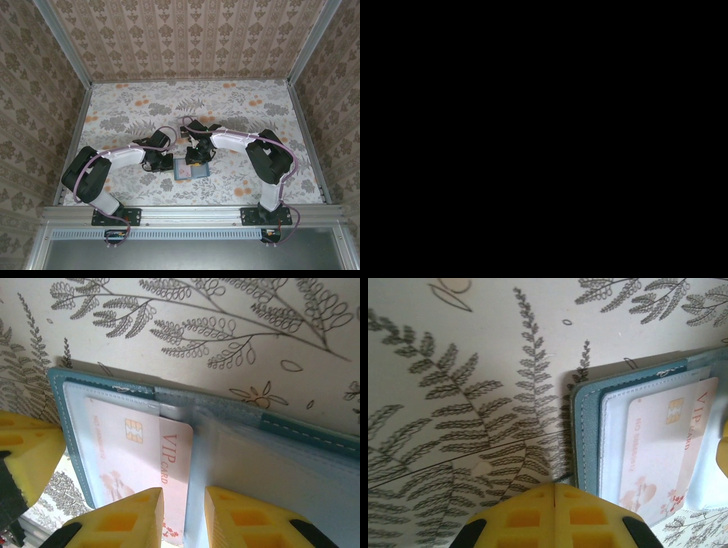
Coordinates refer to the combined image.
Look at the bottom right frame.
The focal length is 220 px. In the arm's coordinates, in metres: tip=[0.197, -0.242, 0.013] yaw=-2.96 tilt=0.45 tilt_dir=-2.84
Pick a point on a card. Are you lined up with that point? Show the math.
Card: pixel (663, 446)
Going straight down, the gripper lands at: (551, 490)
Error right in the image ≈ 0.054 m
Error up in the image ≈ 0.012 m
Image right, in the arm's axes = (cos(yaw), sin(yaw)) = (cos(-2.96), sin(-2.96)) = (-0.984, -0.181)
Image up, in the arm's axes = (-sin(yaw), cos(yaw)) = (0.181, -0.984)
Move = error right × image right + error up × image up = 0.054 × (-0.984, -0.181) + 0.012 × (0.181, -0.984) = (-0.051, -0.022) m
New position = tip + move = (0.197, -0.242) + (-0.051, -0.022) = (0.146, -0.264) m
Distance to move = √((-0.051)² + (-0.022)²) = 0.056 m
Lined up (within 0.02 m)? 0.056 ≥ 0.02, so no
